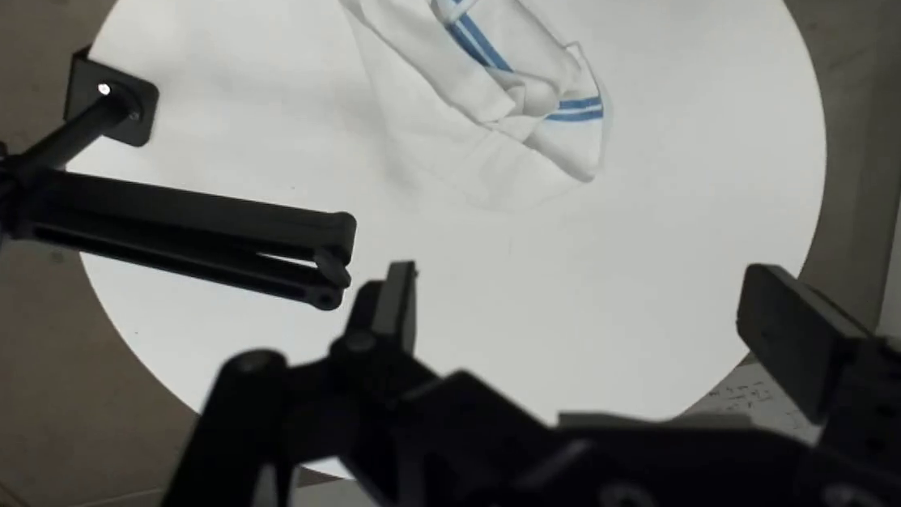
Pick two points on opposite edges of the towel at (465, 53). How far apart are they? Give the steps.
True span: about 18.3 cm
Edges: (373, 88), (547, 24)
Apparent span = sqrt((547 - 373)^2 + (88 - 24)^2) = 185 px
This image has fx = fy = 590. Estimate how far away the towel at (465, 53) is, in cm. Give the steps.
Depth = focal length * true span / apparent span = 590 * 18.3 / 185 = 58.4 cm
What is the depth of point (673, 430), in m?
0.096
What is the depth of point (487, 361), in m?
0.839
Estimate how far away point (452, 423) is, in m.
0.088
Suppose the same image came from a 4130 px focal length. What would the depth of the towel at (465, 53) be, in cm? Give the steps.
Depth = focal length * true span / apparent span = 4130 * 18.3 / 185 = 408.5 cm
